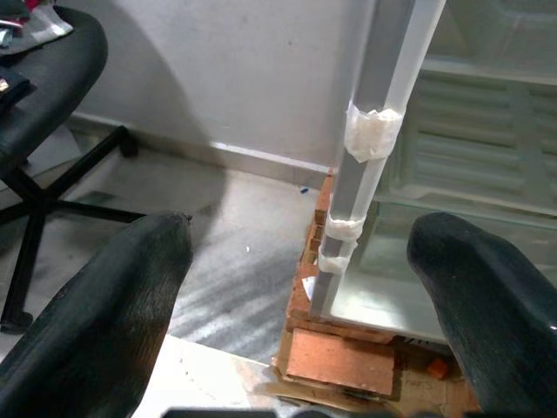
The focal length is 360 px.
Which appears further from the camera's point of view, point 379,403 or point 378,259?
point 379,403

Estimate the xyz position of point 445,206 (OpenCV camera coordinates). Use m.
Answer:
(0.190, -0.003, 0.403)

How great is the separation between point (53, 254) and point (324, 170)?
708 millimetres

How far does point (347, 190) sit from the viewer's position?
0.28m

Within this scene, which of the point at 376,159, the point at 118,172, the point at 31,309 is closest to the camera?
the point at 376,159

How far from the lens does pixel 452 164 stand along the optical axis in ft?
1.35

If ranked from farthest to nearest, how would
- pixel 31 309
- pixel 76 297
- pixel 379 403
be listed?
pixel 31 309, pixel 379 403, pixel 76 297

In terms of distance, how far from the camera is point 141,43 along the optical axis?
2.522 ft

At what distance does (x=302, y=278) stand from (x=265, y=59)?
0.44 m

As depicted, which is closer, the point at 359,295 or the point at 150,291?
the point at 150,291

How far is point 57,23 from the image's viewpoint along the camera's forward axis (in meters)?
0.58

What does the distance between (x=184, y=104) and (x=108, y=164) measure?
1.067ft

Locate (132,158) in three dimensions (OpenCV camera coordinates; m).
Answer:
(-0.426, -0.150, 1.033)

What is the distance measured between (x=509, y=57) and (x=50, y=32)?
2.121ft

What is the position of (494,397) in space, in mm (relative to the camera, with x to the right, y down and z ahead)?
(42, 37, 68)

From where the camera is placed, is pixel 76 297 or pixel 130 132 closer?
pixel 76 297

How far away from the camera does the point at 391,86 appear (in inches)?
7.84

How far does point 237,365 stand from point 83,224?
53.7cm

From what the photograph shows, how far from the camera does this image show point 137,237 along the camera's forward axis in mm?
75

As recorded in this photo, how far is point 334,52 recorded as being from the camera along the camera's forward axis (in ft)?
2.19

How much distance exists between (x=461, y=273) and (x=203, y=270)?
0.82m

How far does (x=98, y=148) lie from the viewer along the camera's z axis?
0.94m

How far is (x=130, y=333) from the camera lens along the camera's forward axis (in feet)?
0.22
